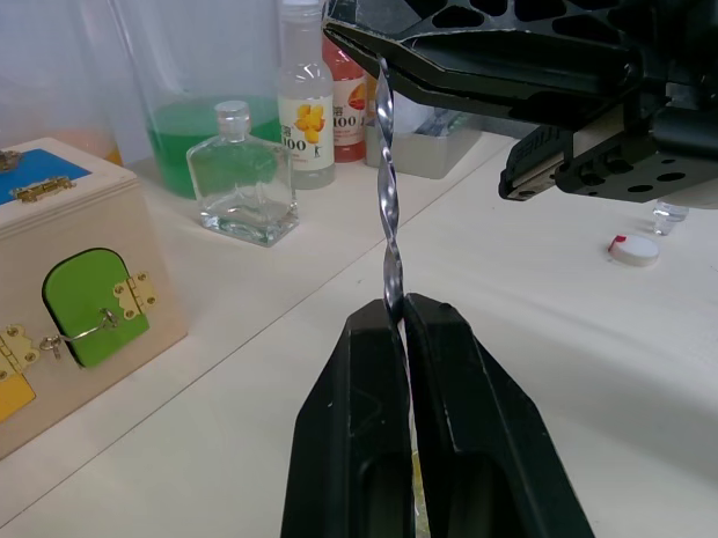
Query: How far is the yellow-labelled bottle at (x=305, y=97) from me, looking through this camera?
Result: Around 48.7 cm
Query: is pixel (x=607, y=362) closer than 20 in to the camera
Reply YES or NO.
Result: YES
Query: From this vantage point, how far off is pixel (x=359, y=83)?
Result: Around 56.1 cm
